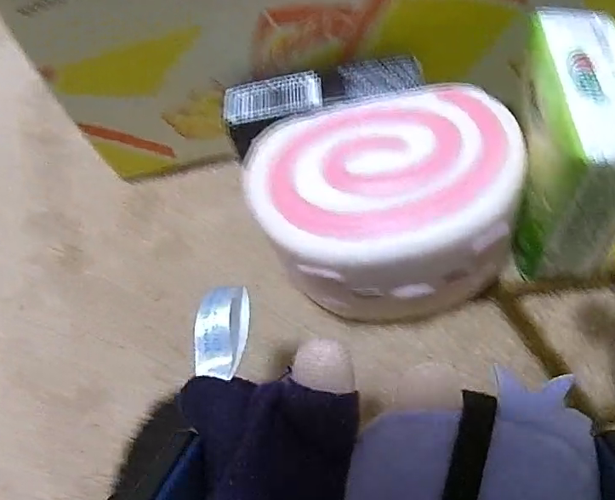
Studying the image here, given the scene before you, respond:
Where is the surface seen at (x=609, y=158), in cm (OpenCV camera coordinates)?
(6.6, -2.2, 10.2)

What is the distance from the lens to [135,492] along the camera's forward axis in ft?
0.277

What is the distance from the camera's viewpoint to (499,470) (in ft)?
0.278

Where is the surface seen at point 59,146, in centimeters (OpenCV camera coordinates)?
(-12.5, -5.3, 23.9)

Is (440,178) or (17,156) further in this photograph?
(17,156)

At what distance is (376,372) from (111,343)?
0.098m

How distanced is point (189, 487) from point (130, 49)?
129 millimetres

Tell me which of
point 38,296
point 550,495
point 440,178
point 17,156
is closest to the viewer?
point 550,495

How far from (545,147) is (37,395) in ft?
0.637

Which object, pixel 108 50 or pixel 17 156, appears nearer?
pixel 108 50

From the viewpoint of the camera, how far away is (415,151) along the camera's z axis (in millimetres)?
136

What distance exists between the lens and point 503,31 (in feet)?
0.518

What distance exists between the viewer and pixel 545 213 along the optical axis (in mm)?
133

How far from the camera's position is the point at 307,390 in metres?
0.101

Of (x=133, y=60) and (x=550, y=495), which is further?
(x=133, y=60)

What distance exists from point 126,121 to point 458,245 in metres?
0.128

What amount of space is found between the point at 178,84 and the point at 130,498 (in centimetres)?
13.4

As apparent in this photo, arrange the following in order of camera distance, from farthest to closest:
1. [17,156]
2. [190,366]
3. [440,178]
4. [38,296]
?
[17,156]
[38,296]
[190,366]
[440,178]

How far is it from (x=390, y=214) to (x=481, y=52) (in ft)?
0.265

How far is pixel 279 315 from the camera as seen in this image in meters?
0.177

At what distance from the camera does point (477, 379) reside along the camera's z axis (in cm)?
15.6

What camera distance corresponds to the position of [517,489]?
82 mm

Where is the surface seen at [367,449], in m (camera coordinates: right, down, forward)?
(0.011, 0.038, 0.095)
